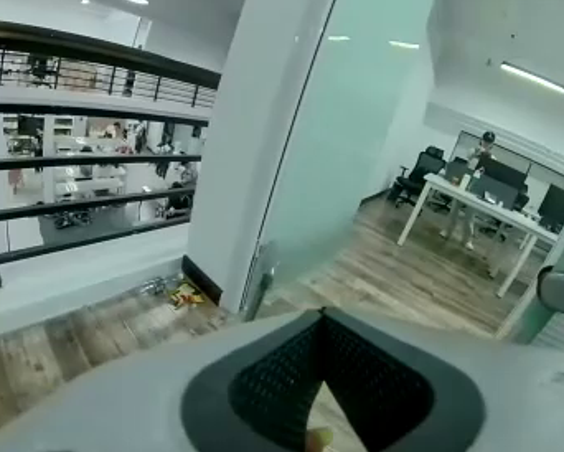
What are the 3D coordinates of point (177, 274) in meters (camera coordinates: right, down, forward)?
(-0.529, 0.252, 1.239)

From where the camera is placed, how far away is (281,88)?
76.0cm

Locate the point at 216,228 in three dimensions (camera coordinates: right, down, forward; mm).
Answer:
(-284, 14, 1086)

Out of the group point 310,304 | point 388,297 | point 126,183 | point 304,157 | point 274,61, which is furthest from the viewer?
point 126,183

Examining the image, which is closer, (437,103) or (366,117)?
(366,117)

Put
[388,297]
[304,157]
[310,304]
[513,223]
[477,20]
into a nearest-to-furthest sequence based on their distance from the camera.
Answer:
[304,157] → [310,304] → [388,297] → [513,223] → [477,20]

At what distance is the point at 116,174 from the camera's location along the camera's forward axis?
5.701 metres

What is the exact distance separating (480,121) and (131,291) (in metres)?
5.630

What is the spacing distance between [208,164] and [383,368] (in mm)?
1073

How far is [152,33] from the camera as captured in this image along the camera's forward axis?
4257mm

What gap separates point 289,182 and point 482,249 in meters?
3.628

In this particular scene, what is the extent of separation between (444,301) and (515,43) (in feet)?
14.838

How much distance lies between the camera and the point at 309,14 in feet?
2.095

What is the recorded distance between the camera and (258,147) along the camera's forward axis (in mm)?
865

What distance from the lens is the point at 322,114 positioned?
0.897m

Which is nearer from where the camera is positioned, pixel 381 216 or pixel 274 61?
pixel 274 61

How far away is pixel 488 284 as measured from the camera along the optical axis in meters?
2.081

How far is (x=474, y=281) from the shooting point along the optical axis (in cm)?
208.9

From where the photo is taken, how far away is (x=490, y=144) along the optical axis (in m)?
2.557

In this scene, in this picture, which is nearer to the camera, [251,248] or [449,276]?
[251,248]

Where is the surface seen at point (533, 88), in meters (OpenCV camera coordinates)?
(4.624, -2.428, 2.776)

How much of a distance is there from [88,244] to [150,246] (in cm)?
31.4

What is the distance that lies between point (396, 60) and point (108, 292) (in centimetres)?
181.6
